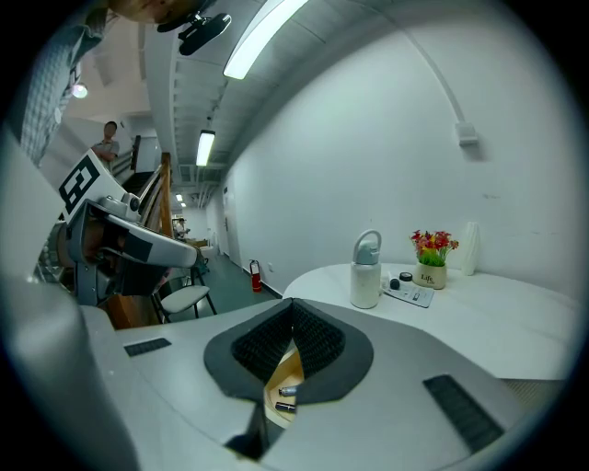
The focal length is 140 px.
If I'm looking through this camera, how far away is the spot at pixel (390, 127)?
522 millimeters
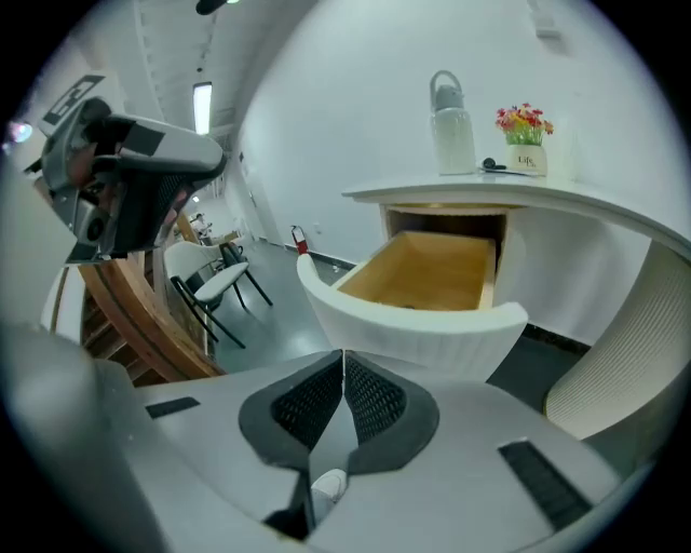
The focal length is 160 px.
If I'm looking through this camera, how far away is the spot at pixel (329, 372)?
91 millimeters
